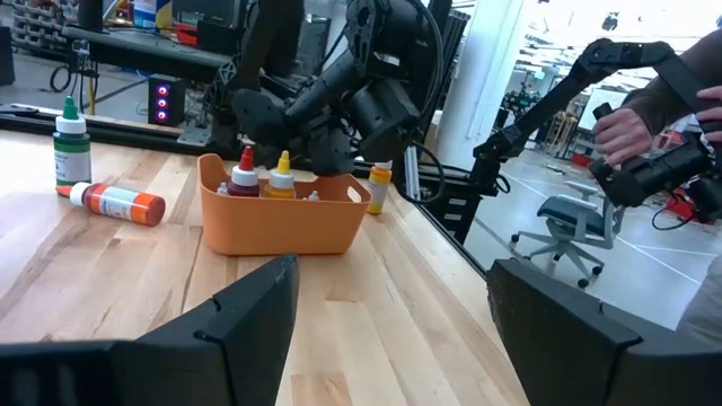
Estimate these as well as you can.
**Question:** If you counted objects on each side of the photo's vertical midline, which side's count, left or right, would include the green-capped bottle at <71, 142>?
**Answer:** left

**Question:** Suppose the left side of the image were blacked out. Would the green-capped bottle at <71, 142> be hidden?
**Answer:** yes

